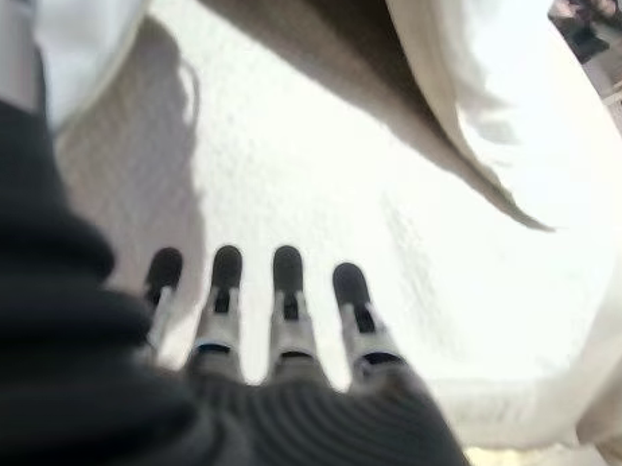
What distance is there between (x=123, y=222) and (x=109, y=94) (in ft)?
0.224

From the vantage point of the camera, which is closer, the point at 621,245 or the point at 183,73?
the point at 183,73

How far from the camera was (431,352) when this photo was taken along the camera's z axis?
45.8 cm

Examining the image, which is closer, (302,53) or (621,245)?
(302,53)

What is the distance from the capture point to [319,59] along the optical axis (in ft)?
0.981

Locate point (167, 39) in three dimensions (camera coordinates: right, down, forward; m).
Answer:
(-0.081, -0.111, 0.221)

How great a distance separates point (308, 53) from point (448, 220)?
0.208 meters

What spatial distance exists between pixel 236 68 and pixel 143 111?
0.070m

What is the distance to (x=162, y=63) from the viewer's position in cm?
21.8

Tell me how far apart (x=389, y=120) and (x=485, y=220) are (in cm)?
16.5

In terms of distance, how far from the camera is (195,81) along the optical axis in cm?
23.1

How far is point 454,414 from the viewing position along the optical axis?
51.6 centimetres

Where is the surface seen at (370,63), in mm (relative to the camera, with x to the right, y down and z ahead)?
(47, -135, 333)

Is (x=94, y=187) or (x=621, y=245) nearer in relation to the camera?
(x=94, y=187)

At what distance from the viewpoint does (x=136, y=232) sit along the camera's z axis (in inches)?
8.24

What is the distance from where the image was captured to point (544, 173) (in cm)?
46.7

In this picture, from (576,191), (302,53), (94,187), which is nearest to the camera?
(94,187)

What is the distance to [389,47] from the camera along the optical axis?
35.2cm

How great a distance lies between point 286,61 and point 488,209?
267mm

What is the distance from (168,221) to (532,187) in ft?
1.237

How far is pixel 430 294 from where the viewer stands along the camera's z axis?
0.425 m

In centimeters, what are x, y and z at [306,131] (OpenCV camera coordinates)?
(-0.3, -7.1, 28.7)

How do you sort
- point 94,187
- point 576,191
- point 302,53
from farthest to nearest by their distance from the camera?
point 576,191 > point 302,53 > point 94,187
